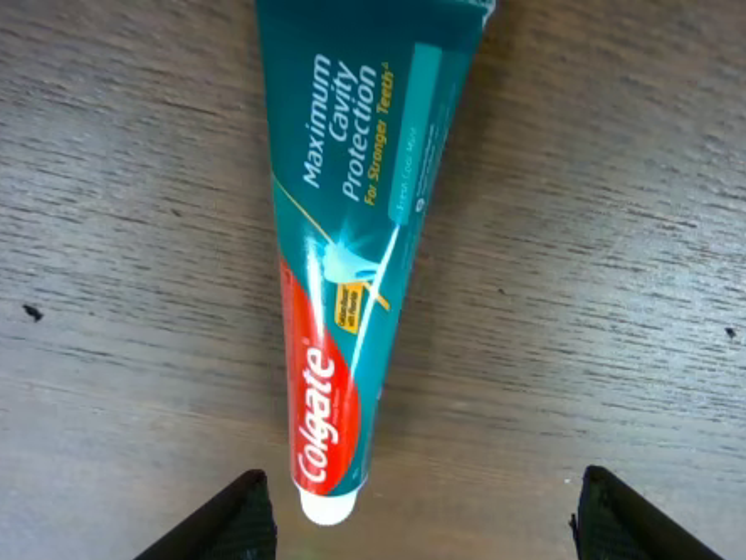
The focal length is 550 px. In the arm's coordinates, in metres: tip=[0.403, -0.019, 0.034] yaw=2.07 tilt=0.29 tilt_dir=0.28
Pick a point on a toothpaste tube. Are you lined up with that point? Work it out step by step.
Toothpaste tube: pixel (367, 58)
Where the gripper would land: (438, 325)
Offset right in the picture ≈ -0.011 m
Offset up in the picture ≈ 0.064 m
Picture right, in the arm's axes = (cos(yaw), sin(yaw)) = (cos(2.07), sin(2.07)) = (-0.479, 0.878)
Picture up, in the arm's axes = (-sin(yaw), cos(yaw)) = (-0.878, -0.479)
Move = offset right × picture right + offset up × picture up = -0.011 × (-0.479, 0.878) + 0.064 × (-0.878, -0.479) = (-0.051, -0.040) m
Goal = tip + move = (0.403, -0.019) + (-0.051, -0.040) = (0.352, -0.059) m
Length of the move = √((-0.051)² + (-0.040)²) = 0.065 m
Lined up (within 0.02 m)? 0.065 ≥ 0.02, so no
